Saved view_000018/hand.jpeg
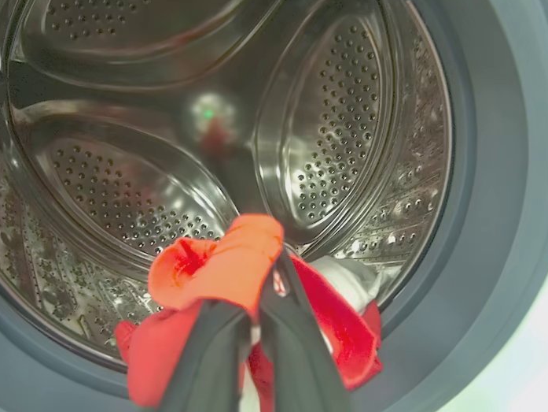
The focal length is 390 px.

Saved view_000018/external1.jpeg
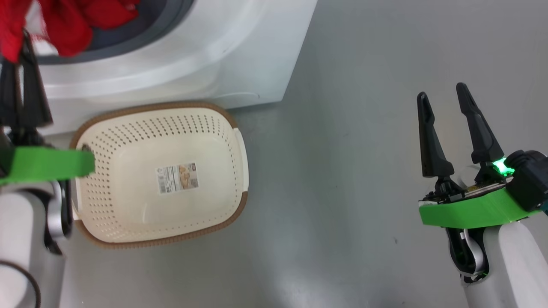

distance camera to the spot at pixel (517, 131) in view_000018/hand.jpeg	16.5 centimeters
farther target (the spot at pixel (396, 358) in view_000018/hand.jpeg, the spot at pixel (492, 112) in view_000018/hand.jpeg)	the spot at pixel (396, 358) in view_000018/hand.jpeg
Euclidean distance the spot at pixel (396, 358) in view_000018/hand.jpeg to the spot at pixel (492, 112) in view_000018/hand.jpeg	14.9 centimeters
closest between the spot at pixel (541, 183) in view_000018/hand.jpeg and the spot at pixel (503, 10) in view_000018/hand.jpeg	the spot at pixel (503, 10) in view_000018/hand.jpeg
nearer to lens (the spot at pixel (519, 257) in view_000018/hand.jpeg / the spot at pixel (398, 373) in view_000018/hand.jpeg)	the spot at pixel (519, 257) in view_000018/hand.jpeg
